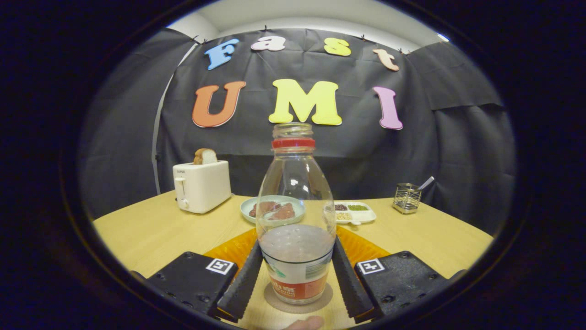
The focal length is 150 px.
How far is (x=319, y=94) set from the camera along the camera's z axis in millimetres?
668

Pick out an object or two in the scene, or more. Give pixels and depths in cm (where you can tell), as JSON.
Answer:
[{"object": "round coaster", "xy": [320, 303]}, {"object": "plate", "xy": [246, 209], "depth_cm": 44.2}, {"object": "uncapped juice bottle", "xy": [295, 220], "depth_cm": 8.5}, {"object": "toaster", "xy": [202, 185], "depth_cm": 37.0}]

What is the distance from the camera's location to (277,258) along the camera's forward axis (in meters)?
0.083

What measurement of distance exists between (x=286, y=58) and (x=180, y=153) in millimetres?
903

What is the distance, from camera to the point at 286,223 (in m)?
0.085

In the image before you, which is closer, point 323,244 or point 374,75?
point 323,244

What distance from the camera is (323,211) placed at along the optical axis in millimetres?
92

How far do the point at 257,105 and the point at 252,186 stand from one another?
0.456m

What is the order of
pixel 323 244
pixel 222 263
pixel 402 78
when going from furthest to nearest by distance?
pixel 402 78
pixel 323 244
pixel 222 263

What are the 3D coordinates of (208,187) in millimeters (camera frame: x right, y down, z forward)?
(-279, 74, 397)

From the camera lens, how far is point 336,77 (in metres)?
0.665

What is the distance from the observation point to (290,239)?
0.084m

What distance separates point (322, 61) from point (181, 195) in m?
1.035

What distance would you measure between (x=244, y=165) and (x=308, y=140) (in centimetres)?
62.3

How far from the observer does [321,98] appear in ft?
2.192

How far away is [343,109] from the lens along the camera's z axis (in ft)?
2.190

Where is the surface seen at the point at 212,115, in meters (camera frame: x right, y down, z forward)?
(-0.455, -0.313, 0.652)

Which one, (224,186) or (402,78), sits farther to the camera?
(402,78)
